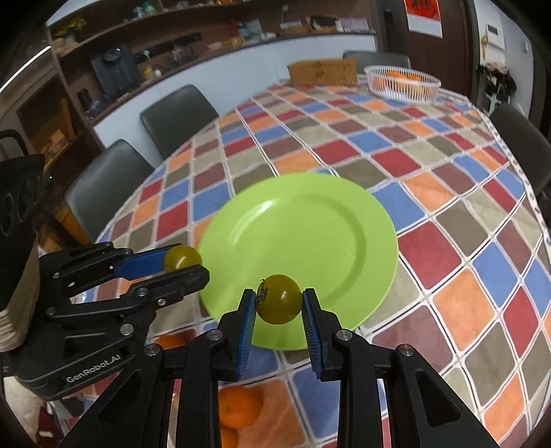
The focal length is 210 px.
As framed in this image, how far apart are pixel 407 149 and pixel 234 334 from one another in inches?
15.09

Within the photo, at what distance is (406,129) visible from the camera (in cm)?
34.3

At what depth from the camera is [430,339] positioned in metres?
0.14

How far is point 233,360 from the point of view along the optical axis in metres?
0.07

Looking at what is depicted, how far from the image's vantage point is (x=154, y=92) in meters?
0.73

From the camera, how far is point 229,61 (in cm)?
101.8

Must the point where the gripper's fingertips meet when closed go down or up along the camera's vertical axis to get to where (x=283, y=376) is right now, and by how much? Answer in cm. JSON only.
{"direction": "down", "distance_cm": 8.3}

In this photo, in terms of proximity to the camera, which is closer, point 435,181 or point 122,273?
point 122,273

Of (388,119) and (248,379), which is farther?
(388,119)

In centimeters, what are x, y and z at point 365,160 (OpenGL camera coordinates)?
(13.7, 12.2, -30.1)

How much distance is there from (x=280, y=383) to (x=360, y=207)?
198mm

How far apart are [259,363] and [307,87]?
826 millimetres

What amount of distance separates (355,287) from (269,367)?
0.10 meters

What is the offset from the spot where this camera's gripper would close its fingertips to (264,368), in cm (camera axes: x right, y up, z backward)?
(-1.4, -8.0, -3.4)

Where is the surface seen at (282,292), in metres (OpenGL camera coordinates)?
(0.002, -0.029, -0.109)

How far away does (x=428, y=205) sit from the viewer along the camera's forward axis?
0.22m

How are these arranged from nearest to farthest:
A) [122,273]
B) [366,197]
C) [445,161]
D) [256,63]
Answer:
[122,273] → [366,197] → [445,161] → [256,63]

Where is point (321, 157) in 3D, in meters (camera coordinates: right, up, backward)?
(0.069, 0.132, -0.327)

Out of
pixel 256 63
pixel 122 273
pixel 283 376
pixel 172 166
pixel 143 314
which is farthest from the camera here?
pixel 256 63

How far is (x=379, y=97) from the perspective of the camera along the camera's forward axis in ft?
1.57

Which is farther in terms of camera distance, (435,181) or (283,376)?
(435,181)

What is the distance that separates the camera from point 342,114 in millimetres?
423

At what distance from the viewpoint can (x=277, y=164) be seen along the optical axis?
13.38 inches

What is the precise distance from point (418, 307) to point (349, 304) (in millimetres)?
72

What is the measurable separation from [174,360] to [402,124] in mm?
512

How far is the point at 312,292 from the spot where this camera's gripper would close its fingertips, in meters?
0.03

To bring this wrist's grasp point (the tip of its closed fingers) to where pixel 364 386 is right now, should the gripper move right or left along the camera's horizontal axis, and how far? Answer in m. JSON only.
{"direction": "right", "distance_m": 0.025}
